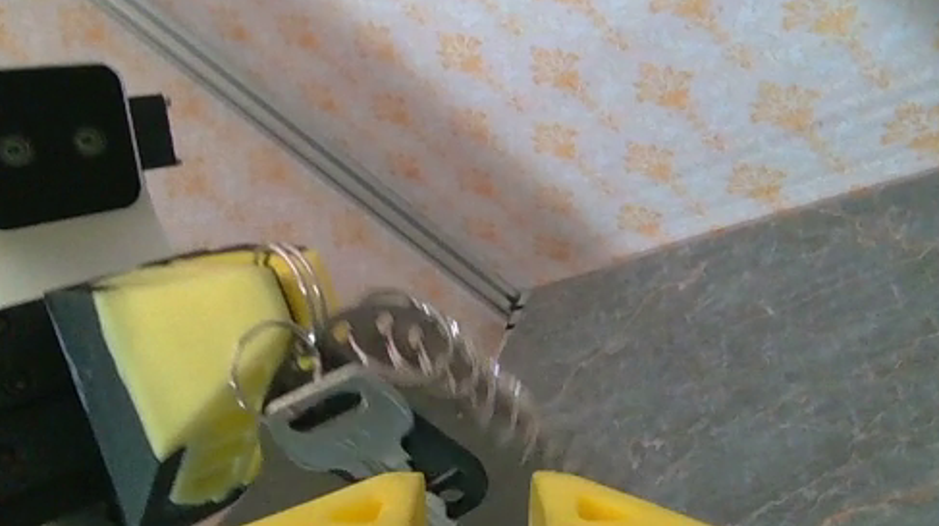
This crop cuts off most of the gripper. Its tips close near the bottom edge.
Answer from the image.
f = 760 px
Is the key near [336, 424] less than 2.4 cm from where the fingers end? (yes/no)
no
